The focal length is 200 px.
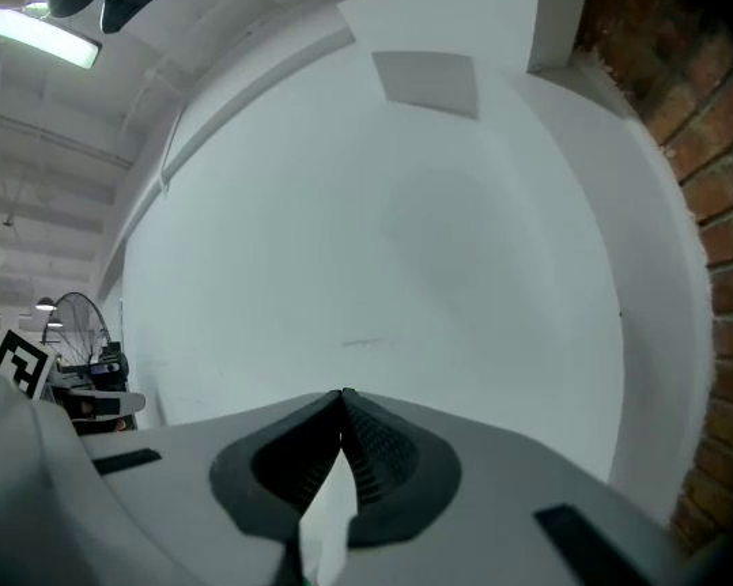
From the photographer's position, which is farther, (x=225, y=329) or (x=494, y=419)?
(x=225, y=329)

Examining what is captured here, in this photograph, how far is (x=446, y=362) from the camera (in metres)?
0.343

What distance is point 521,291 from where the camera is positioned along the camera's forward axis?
1.027 feet

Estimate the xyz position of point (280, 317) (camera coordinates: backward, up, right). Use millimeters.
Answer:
(-457, -59, -201)

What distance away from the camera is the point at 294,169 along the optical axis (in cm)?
48.1

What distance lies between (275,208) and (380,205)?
0.286 meters

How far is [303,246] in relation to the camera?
0.451m

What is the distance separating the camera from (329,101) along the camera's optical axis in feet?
1.535

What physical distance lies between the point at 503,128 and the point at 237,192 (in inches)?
29.52

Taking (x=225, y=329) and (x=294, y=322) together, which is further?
(x=225, y=329)

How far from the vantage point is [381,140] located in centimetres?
41.0

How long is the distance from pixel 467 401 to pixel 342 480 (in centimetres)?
31.5

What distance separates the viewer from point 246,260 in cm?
50.9

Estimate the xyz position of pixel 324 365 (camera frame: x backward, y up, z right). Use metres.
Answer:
(-0.413, -0.152, -0.087)

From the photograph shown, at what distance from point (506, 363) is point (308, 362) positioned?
1.266 feet

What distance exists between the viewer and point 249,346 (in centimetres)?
48.4

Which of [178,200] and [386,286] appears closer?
[386,286]

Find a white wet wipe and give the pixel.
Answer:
(327,521)
